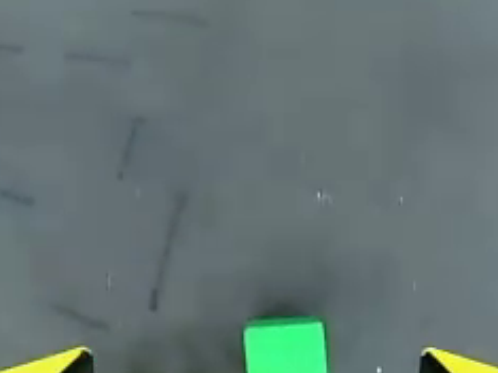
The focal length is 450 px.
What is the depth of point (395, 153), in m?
0.206
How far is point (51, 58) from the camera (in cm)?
22.2
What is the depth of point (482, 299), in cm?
19.2
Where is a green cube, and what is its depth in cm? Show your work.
Location: (285, 350)
Endpoints: (247, 362), (325, 357)
Span in the image = √((325 - 247)² + (362 - 357)²) = 78 px
Actual span ≈ 2.9 cm
Depth = focal length × actual span / span in the image = 450 × 2.9 / 78 = 16.7 cm
